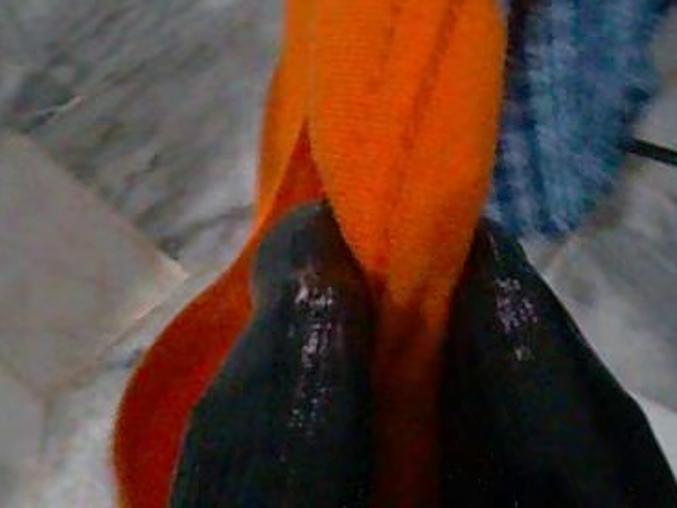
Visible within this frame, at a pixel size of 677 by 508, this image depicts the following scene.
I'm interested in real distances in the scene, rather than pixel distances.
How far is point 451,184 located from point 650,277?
958 mm

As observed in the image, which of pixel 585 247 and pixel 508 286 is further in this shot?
pixel 585 247

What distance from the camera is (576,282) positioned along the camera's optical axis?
0.932 m

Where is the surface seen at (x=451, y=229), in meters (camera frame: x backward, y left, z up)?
(-0.071, -0.011, 0.002)

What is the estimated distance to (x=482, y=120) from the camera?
0.071m

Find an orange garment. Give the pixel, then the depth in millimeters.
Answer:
(398, 21), 72 millimeters

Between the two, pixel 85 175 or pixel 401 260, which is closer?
pixel 401 260

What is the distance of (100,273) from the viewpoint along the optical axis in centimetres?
87.0

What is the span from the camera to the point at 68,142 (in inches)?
37.93

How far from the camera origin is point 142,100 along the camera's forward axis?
1.012m

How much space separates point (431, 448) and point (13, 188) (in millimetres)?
948

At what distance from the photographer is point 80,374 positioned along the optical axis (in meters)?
0.810

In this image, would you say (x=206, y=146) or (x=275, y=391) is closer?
(x=275, y=391)

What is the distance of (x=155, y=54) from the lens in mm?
1061

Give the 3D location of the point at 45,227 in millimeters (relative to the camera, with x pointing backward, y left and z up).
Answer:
(-896, 355, 32)

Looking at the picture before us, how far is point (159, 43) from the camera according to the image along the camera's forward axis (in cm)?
107.3

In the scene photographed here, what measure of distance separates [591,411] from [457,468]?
1.4 centimetres
